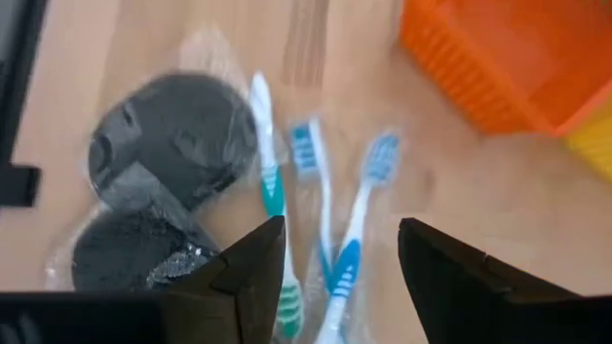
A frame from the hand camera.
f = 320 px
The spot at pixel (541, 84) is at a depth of 0.205 meters.
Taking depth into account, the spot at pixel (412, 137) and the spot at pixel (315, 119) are 0.063 meters apart.
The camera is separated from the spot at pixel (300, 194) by 0.195 meters.
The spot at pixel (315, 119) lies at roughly 0.202 meters from the camera.
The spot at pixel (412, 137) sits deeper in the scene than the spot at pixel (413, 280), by 0.109 meters.
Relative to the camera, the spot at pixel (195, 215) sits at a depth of 0.190 meters.
